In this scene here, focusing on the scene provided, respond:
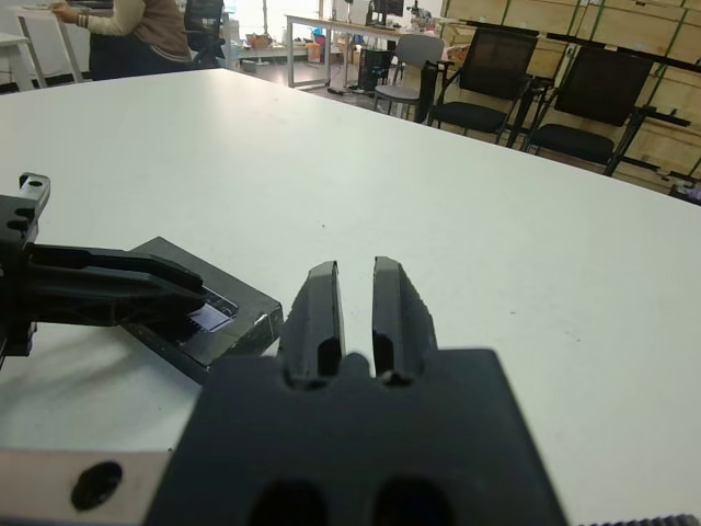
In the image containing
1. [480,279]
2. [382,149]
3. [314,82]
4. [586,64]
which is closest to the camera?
[480,279]

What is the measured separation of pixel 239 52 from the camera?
3.440 meters

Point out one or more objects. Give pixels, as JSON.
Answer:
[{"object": "seated person", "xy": [131, 26]}]

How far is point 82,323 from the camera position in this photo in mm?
155

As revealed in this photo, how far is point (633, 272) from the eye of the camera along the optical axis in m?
0.303

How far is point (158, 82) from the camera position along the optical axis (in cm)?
67.1

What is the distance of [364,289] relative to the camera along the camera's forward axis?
247 millimetres

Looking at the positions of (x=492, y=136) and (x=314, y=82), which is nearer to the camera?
(x=492, y=136)

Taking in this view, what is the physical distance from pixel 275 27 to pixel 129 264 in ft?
15.591

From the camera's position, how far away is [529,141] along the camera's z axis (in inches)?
79.37

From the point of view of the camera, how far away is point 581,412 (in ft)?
0.612

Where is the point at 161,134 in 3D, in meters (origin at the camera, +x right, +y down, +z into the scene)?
(-0.281, -0.206, 0.453)

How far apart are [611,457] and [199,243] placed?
1.019ft

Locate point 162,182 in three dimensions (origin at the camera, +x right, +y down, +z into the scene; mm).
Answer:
(-212, -105, 345)

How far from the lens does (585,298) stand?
267mm

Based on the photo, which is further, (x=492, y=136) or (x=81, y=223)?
(x=492, y=136)

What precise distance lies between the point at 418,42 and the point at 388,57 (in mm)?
1244

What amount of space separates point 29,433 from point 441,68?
9.192 ft
